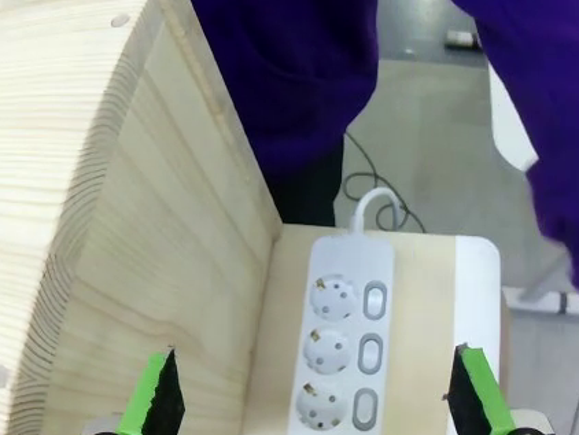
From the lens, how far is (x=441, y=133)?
5.009ft

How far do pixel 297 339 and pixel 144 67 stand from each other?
0.936 ft

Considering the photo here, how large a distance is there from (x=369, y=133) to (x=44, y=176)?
1.468 meters

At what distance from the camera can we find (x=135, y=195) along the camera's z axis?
0.196 m

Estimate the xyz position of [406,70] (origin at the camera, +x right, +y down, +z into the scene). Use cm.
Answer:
(40.9, -51.7, 166.0)

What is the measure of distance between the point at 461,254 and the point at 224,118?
0.826 feet

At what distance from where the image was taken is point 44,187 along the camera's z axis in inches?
6.11

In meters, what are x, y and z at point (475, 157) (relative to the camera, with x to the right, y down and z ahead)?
(0.581, -0.191, 1.474)

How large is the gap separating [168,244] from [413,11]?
6.089 feet

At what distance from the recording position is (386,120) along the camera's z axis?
1577 mm

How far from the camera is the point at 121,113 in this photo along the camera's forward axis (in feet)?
0.581

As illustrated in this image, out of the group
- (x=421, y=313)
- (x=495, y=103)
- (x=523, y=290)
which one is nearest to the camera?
(x=421, y=313)

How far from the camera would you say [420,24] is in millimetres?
1769

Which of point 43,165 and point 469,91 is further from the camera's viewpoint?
point 469,91

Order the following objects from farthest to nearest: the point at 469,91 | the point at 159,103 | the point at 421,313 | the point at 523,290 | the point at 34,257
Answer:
the point at 469,91, the point at 523,290, the point at 421,313, the point at 159,103, the point at 34,257

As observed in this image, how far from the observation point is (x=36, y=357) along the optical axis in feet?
0.456

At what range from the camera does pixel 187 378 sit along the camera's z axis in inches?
10.57

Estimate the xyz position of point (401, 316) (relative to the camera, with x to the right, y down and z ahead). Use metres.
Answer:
(0.094, 0.084, 0.407)

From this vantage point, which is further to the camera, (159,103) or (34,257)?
(159,103)

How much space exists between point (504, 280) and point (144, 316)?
1289 mm

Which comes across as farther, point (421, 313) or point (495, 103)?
point (495, 103)

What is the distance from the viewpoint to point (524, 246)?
1.334 metres

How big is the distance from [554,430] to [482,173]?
79.2 cm
